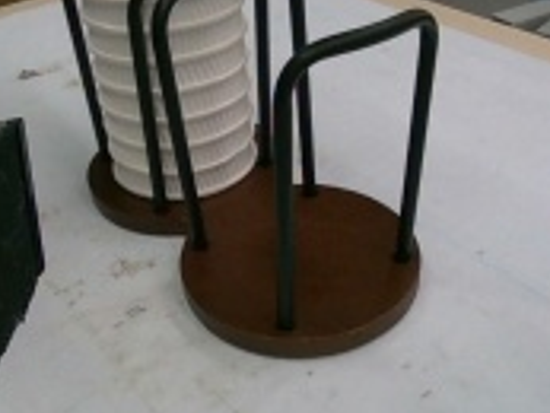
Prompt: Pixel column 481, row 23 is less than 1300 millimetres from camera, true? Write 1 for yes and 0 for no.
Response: 1

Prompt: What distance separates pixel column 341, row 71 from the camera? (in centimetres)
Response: Around 48.6 centimetres.

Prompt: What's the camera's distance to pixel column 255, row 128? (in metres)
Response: Around 0.371 metres.

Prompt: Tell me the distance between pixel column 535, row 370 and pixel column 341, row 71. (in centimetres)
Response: Around 27.4 centimetres.

